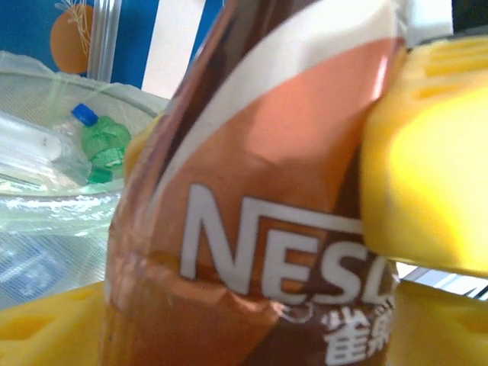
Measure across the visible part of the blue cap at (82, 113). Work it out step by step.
True size ≈ 3.3 cm
Edges: (75, 107), (95, 123)
Size in pixels = √((95 − 75)² + (123 − 107)²) = 26 px
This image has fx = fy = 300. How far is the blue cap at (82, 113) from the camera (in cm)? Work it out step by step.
Distance = focal length × true size ÷ size in pixels = 300 × 3.3 ÷ 26 = 38.1 cm
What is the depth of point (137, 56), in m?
0.74
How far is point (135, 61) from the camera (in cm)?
74.8
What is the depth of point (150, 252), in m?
0.06
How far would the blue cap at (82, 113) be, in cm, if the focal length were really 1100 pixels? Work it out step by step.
Distance = focal length × true size ÷ size in pixels = 1100 × 3.3 ÷ 26 = 139.6 cm
